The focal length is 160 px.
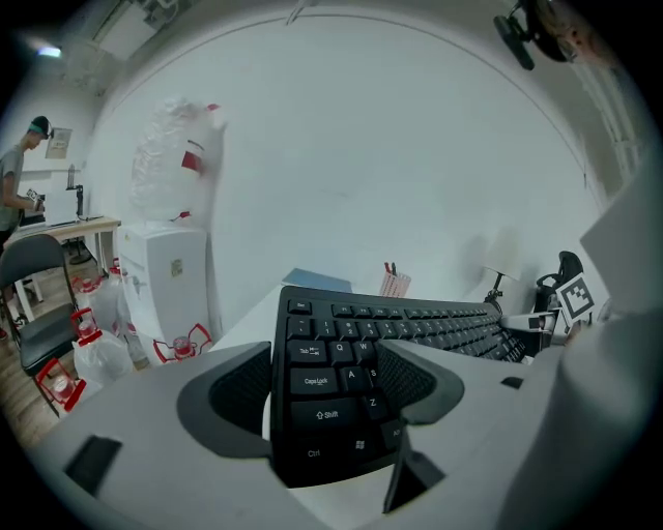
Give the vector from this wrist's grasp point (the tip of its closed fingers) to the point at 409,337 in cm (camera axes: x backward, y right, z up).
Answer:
(-1.9, 6.6, -1.6)

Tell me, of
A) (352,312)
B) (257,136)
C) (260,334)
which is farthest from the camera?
(257,136)

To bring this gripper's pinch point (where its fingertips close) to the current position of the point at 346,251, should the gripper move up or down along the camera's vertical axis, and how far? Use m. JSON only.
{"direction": "up", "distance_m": 0.100}

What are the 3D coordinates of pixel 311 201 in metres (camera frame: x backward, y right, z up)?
(-0.533, -0.068, 0.224)

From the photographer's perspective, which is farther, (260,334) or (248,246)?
(248,246)

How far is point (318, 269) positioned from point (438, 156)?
0.633 m

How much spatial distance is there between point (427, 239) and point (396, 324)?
51.3 centimetres

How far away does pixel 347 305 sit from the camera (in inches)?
5.46

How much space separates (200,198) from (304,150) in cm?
49.8

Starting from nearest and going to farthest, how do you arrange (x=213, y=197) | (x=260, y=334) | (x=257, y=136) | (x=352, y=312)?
(x=352, y=312)
(x=260, y=334)
(x=257, y=136)
(x=213, y=197)

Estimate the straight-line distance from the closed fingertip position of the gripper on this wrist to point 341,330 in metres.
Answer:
0.011

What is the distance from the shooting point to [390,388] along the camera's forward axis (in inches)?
3.44

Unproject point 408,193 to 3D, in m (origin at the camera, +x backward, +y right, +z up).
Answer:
(-0.493, 0.279, 0.253)

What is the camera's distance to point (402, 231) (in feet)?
1.727

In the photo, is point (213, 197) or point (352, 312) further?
point (213, 197)

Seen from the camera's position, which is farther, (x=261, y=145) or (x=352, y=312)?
(x=261, y=145)

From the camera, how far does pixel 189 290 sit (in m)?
0.532

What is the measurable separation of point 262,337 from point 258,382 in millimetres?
174

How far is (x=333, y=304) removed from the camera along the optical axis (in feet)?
0.452

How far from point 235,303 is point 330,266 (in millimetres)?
493

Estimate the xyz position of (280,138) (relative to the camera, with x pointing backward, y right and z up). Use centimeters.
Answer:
(-48.4, -19.0, 48.0)

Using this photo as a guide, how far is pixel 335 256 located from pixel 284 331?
0.463 meters

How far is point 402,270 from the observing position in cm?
55.7

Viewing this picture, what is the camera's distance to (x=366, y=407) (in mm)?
86

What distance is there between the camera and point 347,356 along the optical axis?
108 mm

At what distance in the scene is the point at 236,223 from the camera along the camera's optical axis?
0.576 metres

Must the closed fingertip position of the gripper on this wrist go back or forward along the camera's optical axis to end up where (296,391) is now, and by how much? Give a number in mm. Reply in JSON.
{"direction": "back", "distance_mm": 24}
